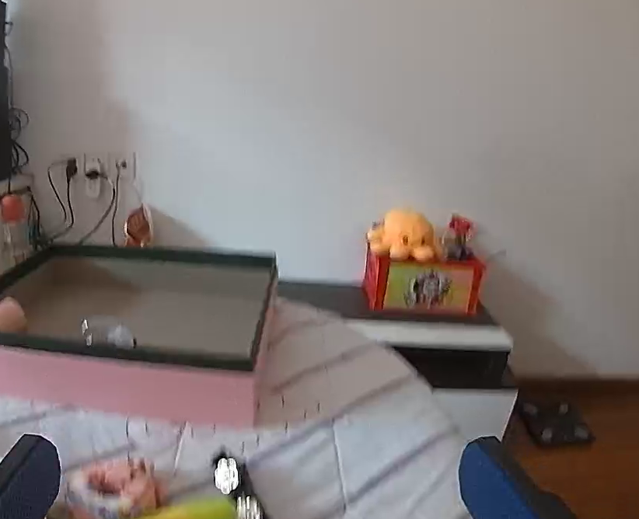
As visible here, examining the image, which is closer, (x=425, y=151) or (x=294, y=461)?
(x=294, y=461)

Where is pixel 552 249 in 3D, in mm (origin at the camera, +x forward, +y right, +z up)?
(1563, 829, 50)

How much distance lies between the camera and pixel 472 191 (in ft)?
4.888

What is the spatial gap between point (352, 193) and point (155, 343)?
1109 millimetres

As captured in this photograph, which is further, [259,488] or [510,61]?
[510,61]

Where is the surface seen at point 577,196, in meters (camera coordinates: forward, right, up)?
(1.512, 0.917, 0.239)

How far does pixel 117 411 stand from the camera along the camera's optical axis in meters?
0.322

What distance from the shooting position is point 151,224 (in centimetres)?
145.3

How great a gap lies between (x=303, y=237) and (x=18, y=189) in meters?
0.930

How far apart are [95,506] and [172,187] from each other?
1.307 metres

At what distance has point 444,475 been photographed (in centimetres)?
29.6

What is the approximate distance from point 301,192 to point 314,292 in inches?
12.11

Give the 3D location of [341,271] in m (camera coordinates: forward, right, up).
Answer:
(1.539, 0.071, -0.038)

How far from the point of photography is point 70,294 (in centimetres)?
50.9

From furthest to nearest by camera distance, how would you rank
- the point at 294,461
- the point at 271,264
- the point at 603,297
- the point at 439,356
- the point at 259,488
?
1. the point at 603,297
2. the point at 439,356
3. the point at 271,264
4. the point at 294,461
5. the point at 259,488

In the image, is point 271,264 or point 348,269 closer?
point 271,264

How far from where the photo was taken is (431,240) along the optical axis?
1.327 metres

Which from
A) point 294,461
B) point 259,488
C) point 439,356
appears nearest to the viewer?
point 259,488

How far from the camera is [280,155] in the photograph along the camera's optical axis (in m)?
1.424

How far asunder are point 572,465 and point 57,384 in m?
1.558

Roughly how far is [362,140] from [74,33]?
97.2cm

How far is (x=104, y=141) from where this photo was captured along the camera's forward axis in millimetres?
1367

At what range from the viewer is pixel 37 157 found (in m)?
1.357
